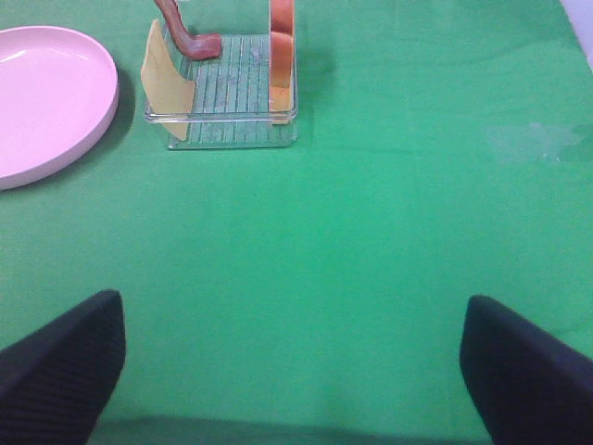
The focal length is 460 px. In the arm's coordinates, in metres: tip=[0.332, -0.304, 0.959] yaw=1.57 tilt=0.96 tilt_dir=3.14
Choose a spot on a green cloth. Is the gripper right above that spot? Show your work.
Green cloth: at (297, 280)
Where the gripper would land: (288, 443)
Offset right in the image ≈ 0.007 m
Offset up in the image ≈ 0.110 m
Image right, in the arm's axes = (cos(yaw), sin(yaw)) = (cos(1.57), sin(1.57)) = (0.001, 1.000)
Image up, in the arm's axes = (-sin(yaw), cos(yaw)) = (-1.000, 0.001)
Move = offset right · image right + offset up · image up = 0.007 · (0.001, 1.000) + 0.110 · (-1.000, 0.001) = (-0.110, 0.007) m
Target = tip + move = (0.332, -0.304) + (-0.110, 0.007) = (0.222, -0.297) m
Distance to move = √((-0.110)² + 0.007²) = 0.110 m
Lined up (within 0.02 m)? 0.110 ≥ 0.02, so no
